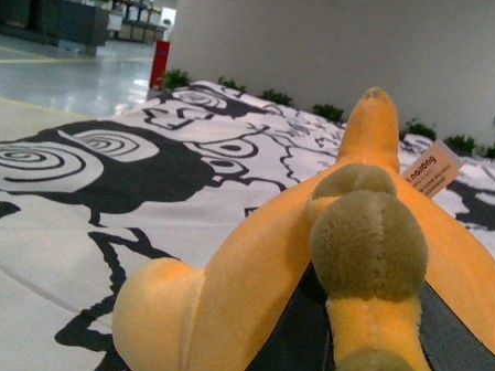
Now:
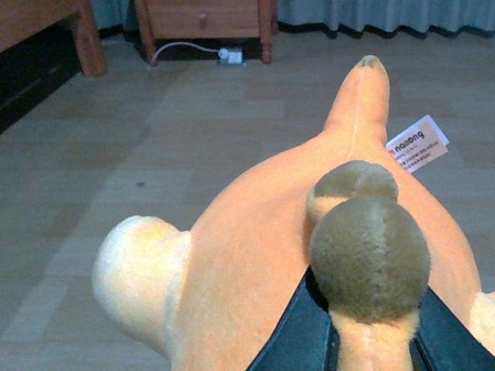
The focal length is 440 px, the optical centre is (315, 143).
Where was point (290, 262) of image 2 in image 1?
moved
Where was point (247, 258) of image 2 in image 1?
moved
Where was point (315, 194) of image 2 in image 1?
moved
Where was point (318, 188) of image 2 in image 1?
moved
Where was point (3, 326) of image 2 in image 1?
out of view
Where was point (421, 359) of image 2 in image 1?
on the gripper
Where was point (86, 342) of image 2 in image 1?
out of view
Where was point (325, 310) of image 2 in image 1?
on the gripper
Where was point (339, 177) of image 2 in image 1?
moved
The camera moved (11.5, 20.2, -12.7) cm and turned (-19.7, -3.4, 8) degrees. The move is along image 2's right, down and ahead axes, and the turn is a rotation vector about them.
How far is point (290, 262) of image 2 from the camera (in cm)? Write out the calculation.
Match in image 1: it moved, so can't triangulate
Depth by eye ≈ 9.3 cm
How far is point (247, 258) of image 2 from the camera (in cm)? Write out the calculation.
Match in image 1: it moved, so can't triangulate
Depth by eye ≈ 10.9 cm
